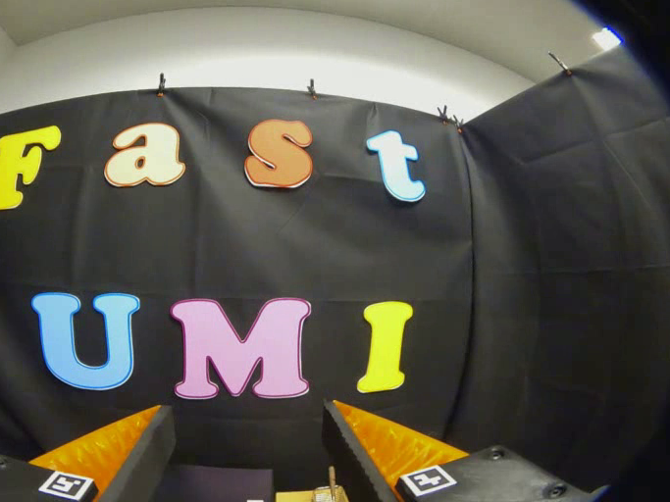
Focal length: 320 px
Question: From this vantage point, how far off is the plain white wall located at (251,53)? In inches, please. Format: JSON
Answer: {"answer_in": 39.1}

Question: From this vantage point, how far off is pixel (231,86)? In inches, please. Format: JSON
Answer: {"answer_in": 36.6}

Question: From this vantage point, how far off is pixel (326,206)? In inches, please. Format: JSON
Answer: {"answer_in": 35.9}

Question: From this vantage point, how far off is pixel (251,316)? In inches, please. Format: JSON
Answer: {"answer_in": 31.0}

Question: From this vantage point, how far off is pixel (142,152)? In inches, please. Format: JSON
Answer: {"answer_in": 29.9}

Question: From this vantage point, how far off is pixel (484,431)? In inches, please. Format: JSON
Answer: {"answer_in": 34.9}

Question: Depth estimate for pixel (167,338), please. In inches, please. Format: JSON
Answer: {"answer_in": 27.7}

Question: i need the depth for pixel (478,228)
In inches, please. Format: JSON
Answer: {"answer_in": 43.4}

